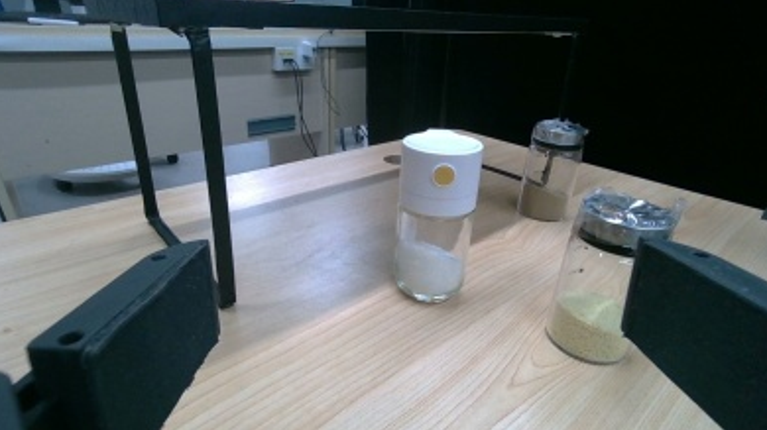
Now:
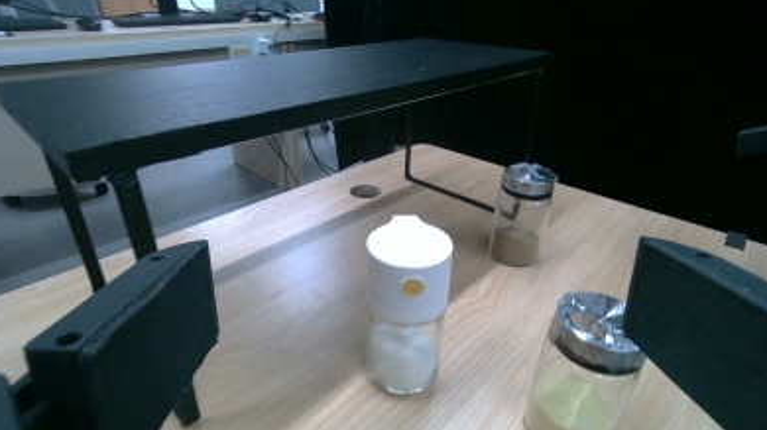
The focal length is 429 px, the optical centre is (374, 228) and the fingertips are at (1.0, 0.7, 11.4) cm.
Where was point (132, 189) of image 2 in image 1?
[204, 47]
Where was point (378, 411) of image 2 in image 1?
[403, 312]
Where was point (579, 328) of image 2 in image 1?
[604, 214]
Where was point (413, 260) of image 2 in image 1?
[442, 148]
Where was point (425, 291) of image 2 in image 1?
[456, 182]
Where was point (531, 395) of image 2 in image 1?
[554, 301]
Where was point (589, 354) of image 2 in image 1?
[613, 236]
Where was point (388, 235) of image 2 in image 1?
[423, 136]
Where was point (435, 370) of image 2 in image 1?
[460, 283]
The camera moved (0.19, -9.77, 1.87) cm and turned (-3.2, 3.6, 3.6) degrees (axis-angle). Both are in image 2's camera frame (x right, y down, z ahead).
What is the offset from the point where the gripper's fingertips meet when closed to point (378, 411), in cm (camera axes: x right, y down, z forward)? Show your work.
Same point in image 1: (403, 312)
Lens distortion: small
Corrected for the turn = (403, 312) rotated by (3.2, -3.6, -3.6) degrees = (380, 286)
Disparity in y = 286 - 411 = -125 px
Pixels from centre = 286 - 228 = 58 px
Depth = (focal length * move down - pixels from centre * move ahead) / disparity = (429 * (-9.77) - 58 * 1.87) / (-125) = (-4191.33 - 108.46) / (-125) = -4299.79 / (-125) = 34.4 cm
Right of the camera = (x - centre x) * depth / focal length = (378 - 374) * 34.4 / 429 = 0.3 cm
Down from the camera = (y - centre y) * depth / focal length = (411 - 228) * 34.4 / 429 = 14.7 cm
From the fingertips = (right, down, depth) - fingertips = (0.3, 14.7, 34.4) - (1.0, 0.7, 11.4) = (-0.7, 14.0, 23.0) cm
Is that point where the fingertips would close? no
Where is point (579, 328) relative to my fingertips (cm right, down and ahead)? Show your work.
Same point in image 1: (604, 214)
Lens distortion: small
Corrected for the turn = (604, 214) rotated by (3.2, -3.6, -3.6) degrees = (569, 178)
Disparity in y = 178 - 328 = -150 px
Pixels from centre = 178 - 228 = -50 px
Depth = (focal length * move down - pixels from centre * move ahead) / disparity = (429 * (-9.77) - (-50) * 1.87) / (-150) = (-4191.33 - (-93.5)) / (-150) = -4097.83 / (-150) = 27.3 cm
Right of the camera = (x - centre x) * depth / focal length = (579 - 374) * 27.3 / 429 = 13.0 cm
Down from the camera = (y - centre y) * depth / focal length = (328 - 228) * 27.3 / 429 = 6.4 cm
From the fingertips = (right, down, depth) - fingertips = (13.0, 6.4, 27.3) - (1.0, 0.7, 11.4) = (12.0, 5.7, 15.9) cm
Is that point where the fingertips would close? no
